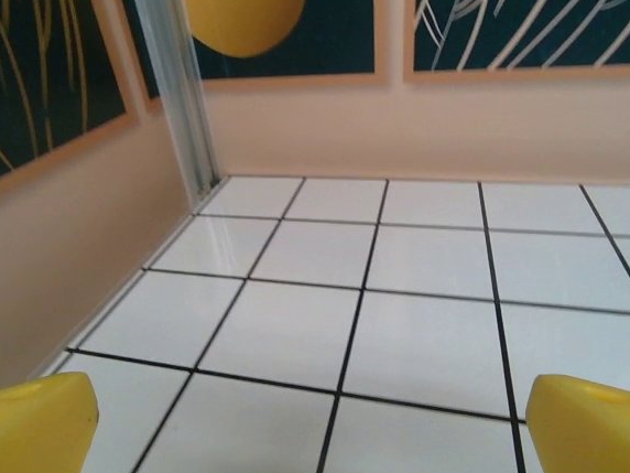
Q: How far from the camera would you say the point at <87, 328> is?
(a) 13.3 inches
(b) 9.2 inches
(c) 4.4 inches
(d) 6.3 inches
A: a
Q: Estimate how far from the lens the point at <243, 88> is.
(a) 21.0 inches
(b) 10.5 inches
A: a
Q: How far away does the point at <383, 130> sit from the point where this was shot?
(a) 20.4 inches
(b) 34.2 inches
(c) 57.3 inches
(d) 12.2 inches
A: a
Q: is the point at <52, 325> behind the point at <194, 427> depth-wise
(a) No
(b) Yes
A: b
Q: depth of the point at <69, 3>
(a) 22.0 inches
(b) 15.2 inches
(c) 10.4 inches
A: b
